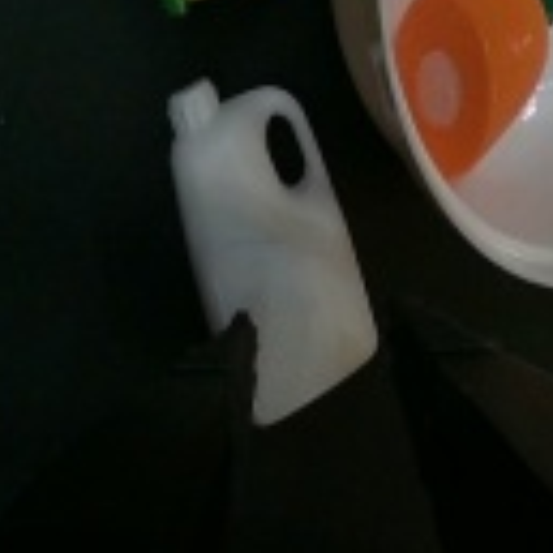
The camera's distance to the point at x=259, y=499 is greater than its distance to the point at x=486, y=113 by 5.6cm.
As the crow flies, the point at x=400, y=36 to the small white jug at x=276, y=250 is 5.1cm.
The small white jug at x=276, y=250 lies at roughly 16.0cm from the camera.
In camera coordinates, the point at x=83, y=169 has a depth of 16.7cm.
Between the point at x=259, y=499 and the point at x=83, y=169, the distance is 9.4cm.
